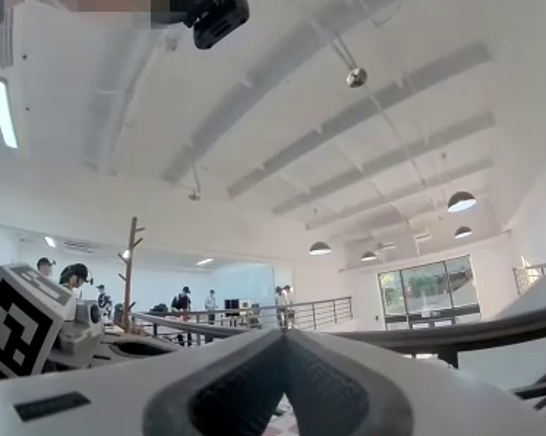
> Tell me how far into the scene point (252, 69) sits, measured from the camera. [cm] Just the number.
243.5
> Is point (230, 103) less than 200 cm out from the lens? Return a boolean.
False
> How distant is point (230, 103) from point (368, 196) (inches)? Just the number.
165.6
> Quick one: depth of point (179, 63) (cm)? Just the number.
222.8
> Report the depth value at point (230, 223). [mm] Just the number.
5469
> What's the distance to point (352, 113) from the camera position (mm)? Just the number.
3241
